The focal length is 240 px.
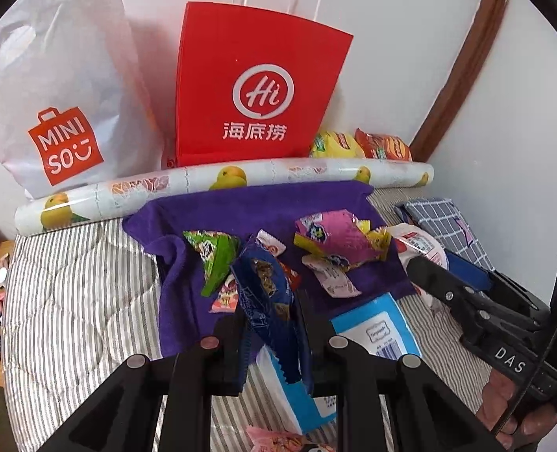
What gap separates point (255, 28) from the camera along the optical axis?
210mm

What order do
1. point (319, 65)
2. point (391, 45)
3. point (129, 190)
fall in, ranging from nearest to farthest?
point (129, 190) → point (319, 65) → point (391, 45)

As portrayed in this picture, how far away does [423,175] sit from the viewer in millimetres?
520

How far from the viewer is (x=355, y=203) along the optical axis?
15.49 inches

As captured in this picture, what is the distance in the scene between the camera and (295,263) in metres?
0.307

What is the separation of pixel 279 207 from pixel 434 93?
1.985ft

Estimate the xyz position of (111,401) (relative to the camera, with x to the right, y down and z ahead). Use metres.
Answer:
(-0.048, 0.051, 0.043)

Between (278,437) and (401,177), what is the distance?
521mm

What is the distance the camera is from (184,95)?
0.252m

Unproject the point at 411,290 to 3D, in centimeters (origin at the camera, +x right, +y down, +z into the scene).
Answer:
(20.0, 9.5, 31.5)

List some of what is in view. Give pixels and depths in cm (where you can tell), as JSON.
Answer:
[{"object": "white plastic bag", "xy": [64, 92]}, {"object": "red paper bag", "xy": [252, 92], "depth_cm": 28.2}, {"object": "blue snack packet", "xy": [266, 292], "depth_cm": 10.1}, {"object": "rolled printed sheet", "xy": [217, 186], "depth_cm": 31.0}, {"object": "purple towel", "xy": [260, 213], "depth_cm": 34.4}]

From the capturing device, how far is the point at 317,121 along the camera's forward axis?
359 mm

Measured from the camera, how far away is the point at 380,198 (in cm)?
47.5

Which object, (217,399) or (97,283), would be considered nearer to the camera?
(217,399)

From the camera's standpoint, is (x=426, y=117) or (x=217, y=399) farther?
(x=426, y=117)

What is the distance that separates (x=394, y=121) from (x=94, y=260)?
72.4 cm

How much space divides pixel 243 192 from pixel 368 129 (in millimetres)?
425

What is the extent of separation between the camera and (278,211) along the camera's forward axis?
35.6 cm
